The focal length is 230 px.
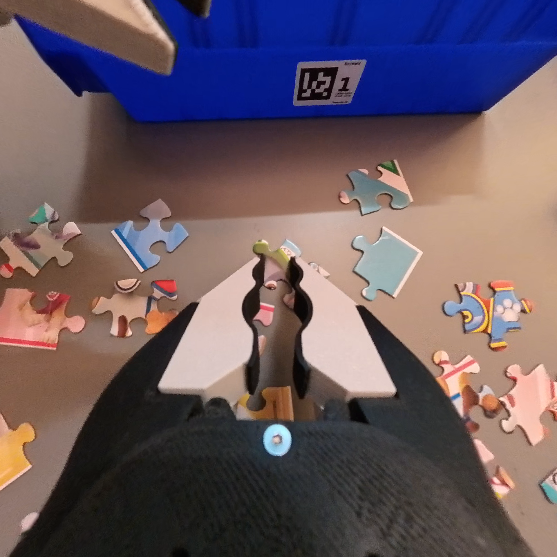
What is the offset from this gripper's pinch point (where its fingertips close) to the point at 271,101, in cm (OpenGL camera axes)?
(-0.4, 10.4, -0.4)

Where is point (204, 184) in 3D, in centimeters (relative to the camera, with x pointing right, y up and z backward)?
(-5.2, 6.6, -16.4)

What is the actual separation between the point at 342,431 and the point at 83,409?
161mm

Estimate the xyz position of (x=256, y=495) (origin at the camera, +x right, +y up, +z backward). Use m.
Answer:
(-0.004, -0.039, -0.042)

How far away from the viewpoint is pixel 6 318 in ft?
0.47

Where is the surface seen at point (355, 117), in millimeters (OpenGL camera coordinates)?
(58, 122, -177)

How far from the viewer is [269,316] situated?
151 mm

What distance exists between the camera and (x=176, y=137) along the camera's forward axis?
169mm

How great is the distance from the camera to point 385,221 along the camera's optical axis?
166 mm

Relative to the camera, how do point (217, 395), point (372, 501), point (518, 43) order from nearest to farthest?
point (372, 501), point (217, 395), point (518, 43)

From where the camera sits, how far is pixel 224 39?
0.12 metres

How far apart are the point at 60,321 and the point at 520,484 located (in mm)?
298

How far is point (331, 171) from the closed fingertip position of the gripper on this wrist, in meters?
0.08

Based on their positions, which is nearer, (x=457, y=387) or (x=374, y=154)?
(x=457, y=387)

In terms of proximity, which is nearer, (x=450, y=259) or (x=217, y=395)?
(x=217, y=395)

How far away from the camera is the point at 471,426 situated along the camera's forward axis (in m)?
0.14

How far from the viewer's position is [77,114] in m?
0.17

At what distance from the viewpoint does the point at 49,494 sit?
13.0 centimetres

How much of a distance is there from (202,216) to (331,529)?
0.16 m

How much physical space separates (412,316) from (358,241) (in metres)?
0.06

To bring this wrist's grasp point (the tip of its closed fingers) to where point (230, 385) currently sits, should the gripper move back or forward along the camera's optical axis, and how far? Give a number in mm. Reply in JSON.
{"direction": "back", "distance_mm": 85}

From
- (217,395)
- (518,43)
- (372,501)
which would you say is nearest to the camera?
(372,501)

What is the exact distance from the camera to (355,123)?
0.579 ft

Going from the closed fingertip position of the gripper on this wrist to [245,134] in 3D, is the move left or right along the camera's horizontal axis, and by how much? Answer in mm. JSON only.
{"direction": "left", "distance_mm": 24}

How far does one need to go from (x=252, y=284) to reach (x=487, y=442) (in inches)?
6.95

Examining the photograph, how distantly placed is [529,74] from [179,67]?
21.6 centimetres
